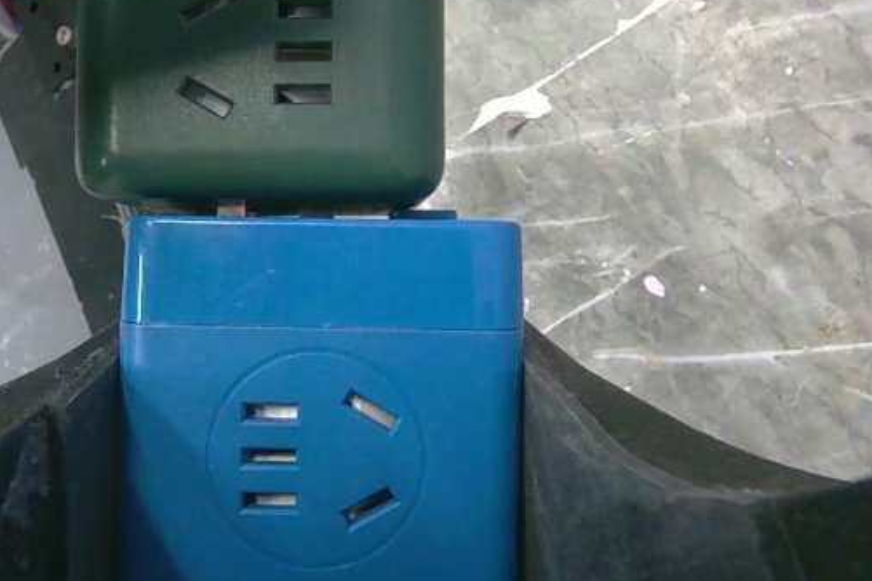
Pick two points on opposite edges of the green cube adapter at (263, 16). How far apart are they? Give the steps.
Physical size ≈ 5.4 cm
Edge pixels: (80, 16), (442, 16)
Size in the image = 442 − 80 = 362 px
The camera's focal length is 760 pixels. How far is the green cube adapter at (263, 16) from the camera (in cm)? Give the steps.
Depth = focal length × physical size / size in the image = 760 × 5.4 / 362 = 11.3 cm
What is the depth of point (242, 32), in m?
0.109
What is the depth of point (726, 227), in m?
0.251
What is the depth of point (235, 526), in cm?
10.6
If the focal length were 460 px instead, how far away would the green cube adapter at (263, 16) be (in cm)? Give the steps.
Depth = focal length × physical size / size in the image = 460 × 5.4 / 362 = 6.9 cm
